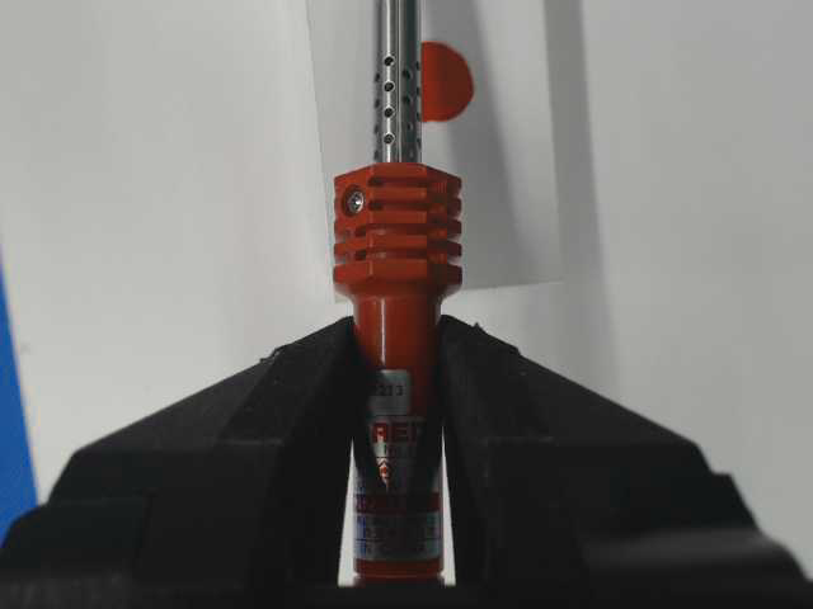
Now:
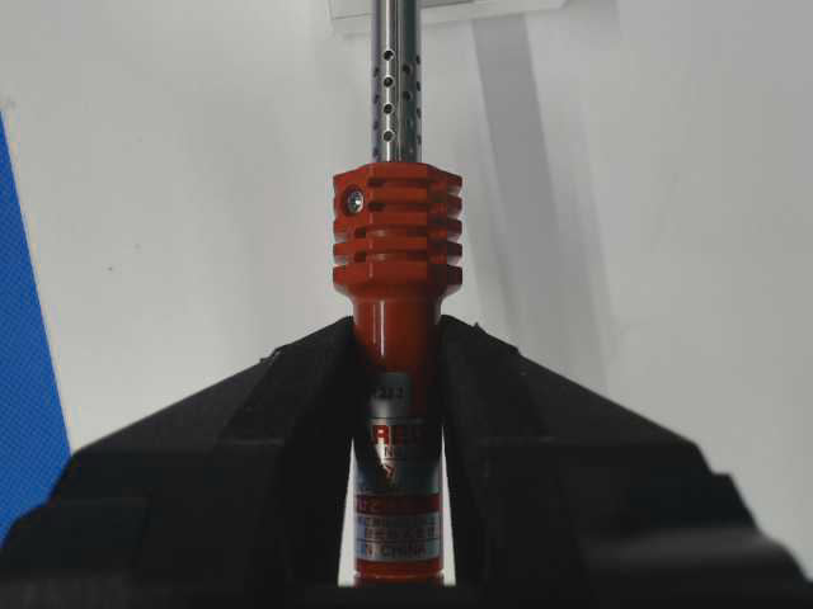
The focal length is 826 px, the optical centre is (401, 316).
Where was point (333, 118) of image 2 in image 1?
hidden
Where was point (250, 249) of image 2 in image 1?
hidden
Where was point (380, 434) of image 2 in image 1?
moved
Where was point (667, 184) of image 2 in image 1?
hidden
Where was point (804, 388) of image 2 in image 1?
out of view
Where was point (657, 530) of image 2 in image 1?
on the gripper
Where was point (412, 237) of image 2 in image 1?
moved
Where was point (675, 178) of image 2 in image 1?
hidden
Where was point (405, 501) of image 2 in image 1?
moved
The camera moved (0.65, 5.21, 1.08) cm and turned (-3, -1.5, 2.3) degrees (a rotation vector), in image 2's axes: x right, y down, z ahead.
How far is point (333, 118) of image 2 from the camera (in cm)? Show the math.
Same point in image 1: hidden, so can't triangulate
Estimated depth: about 20.1 cm
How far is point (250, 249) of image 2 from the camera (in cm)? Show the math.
Same point in image 1: hidden, so can't triangulate
Estimated depth: about 20.4 cm
